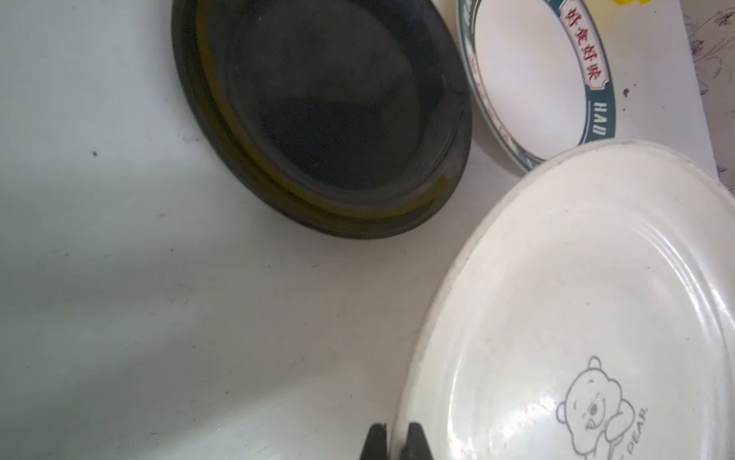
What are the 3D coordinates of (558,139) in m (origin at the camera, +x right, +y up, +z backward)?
(0.152, 0.066, -0.260)

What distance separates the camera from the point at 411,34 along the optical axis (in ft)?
0.65

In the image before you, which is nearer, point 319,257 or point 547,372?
point 547,372

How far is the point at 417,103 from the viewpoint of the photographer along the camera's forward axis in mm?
198

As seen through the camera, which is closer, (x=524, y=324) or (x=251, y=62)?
(x=524, y=324)

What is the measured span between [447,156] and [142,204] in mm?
145

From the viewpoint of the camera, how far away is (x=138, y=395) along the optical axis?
0.421ft

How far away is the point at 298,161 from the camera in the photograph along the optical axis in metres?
0.16

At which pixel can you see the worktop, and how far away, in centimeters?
[76,317], 12.5 centimeters

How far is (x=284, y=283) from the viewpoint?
156 mm

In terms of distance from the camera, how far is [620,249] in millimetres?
138

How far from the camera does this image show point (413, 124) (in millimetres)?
195

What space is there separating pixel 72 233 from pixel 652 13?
0.58 metres

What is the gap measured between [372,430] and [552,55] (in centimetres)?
30.1

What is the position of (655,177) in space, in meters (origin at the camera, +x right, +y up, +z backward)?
(0.114, 0.019, -0.126)

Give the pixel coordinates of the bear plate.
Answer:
(600, 317)

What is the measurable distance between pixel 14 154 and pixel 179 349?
0.265 feet

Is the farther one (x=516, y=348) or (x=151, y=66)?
(x=151, y=66)

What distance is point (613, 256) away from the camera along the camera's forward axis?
0.455 feet
